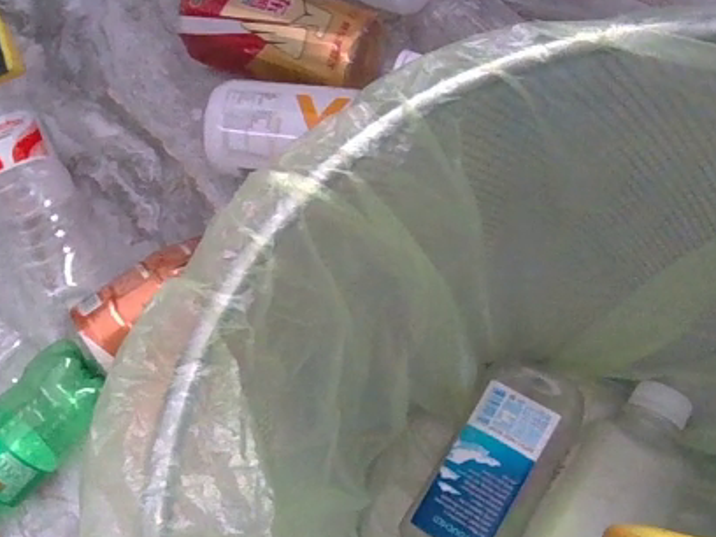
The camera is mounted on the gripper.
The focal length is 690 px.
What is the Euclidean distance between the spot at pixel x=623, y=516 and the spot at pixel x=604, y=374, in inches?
3.0 in
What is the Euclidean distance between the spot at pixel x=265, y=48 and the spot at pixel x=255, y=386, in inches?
13.9 in
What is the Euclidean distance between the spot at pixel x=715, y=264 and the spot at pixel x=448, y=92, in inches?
4.7 in
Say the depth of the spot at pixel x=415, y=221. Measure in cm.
21.5 cm
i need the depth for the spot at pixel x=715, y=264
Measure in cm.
24.1 cm
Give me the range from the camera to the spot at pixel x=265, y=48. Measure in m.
0.487 m
